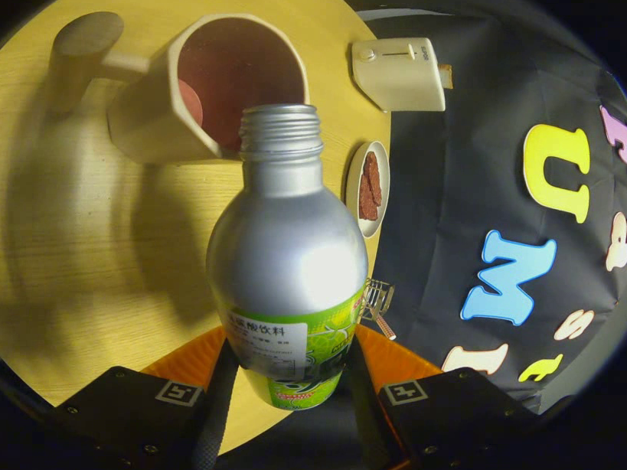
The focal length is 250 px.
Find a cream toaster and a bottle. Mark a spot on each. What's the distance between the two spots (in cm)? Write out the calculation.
Cream toaster: pixel (401, 74), depth ≈ 34.6 cm
Bottle: pixel (286, 249), depth ≈ 7.5 cm
Difference in the image plane ≈ 38.1 cm
Depth difference = 34.6 - 7.5 = 27.1 cm
Distance = √(difference in the image plane² + depth difference²) = √(38.1² + 27.1²) = 46.8 cm
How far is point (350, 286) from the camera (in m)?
0.083
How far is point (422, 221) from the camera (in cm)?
66.3
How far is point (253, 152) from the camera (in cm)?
7.6
